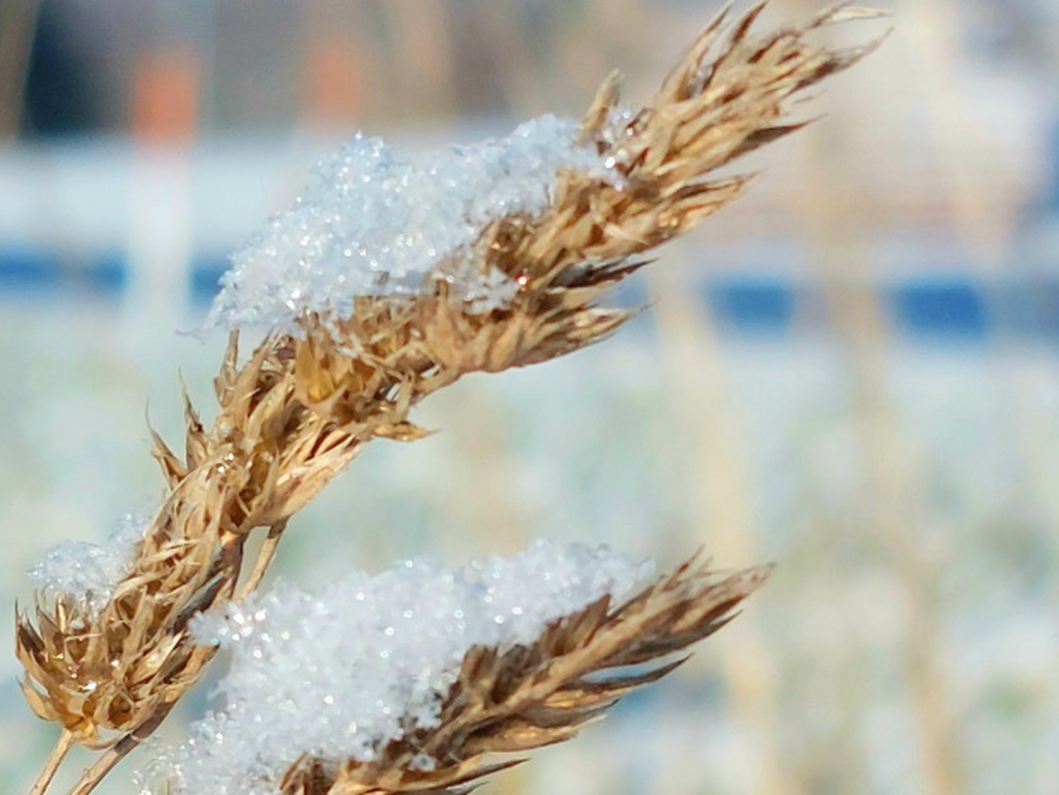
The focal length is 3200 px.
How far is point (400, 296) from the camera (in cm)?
12.0
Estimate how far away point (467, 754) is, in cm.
11.9
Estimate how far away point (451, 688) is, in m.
0.120
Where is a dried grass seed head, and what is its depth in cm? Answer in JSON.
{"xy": [412, 359], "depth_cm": 11.9}
